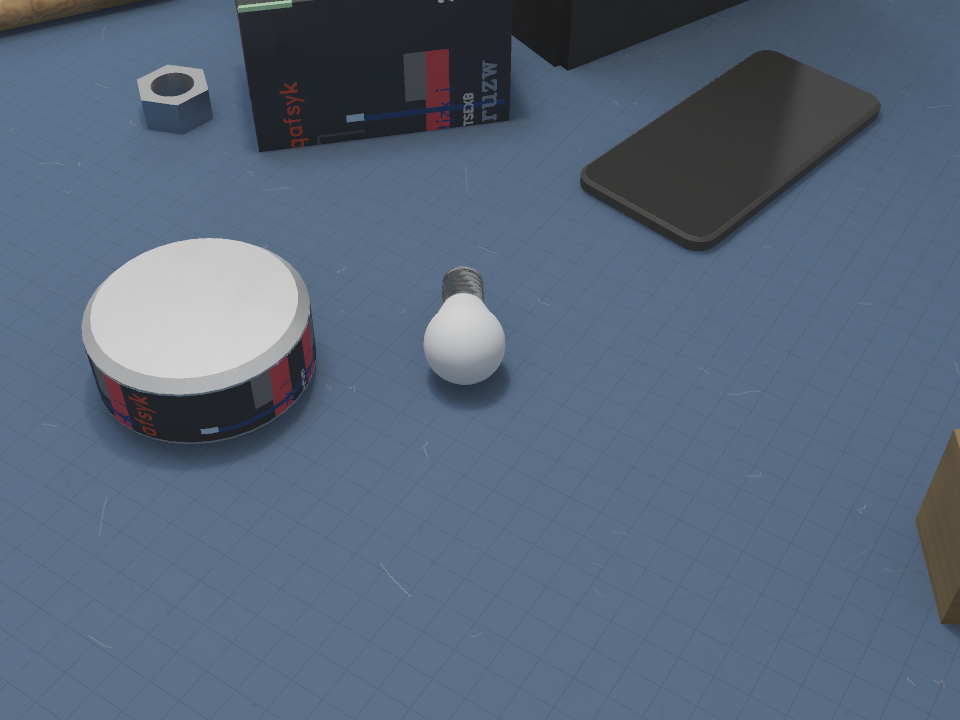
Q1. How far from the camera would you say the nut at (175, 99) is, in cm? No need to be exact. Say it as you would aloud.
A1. fifty-nine centimetres

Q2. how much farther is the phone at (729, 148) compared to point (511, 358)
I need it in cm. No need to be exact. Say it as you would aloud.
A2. nine centimetres

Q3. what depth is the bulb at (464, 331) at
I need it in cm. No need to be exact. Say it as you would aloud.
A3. forty-six centimetres

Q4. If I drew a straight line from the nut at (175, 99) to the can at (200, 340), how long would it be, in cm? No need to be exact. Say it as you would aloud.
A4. nineteen centimetres

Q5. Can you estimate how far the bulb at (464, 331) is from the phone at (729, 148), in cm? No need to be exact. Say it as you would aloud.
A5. nineteen centimetres

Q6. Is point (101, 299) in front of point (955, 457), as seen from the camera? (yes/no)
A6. no

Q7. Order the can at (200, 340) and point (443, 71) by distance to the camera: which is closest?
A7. the can at (200, 340)

